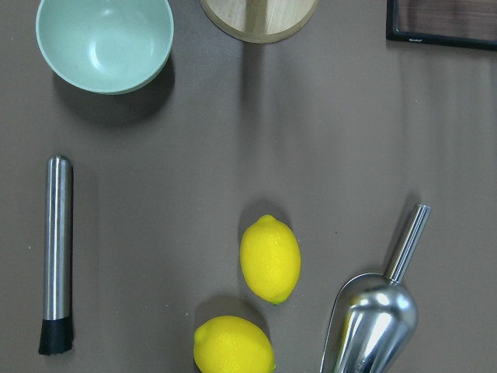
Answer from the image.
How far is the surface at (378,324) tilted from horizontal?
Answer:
11 degrees
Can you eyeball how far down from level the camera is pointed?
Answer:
84 degrees
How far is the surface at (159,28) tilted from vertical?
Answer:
30 degrees
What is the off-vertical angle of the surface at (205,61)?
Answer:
90 degrees
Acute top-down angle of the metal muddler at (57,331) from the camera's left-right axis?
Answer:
88 degrees
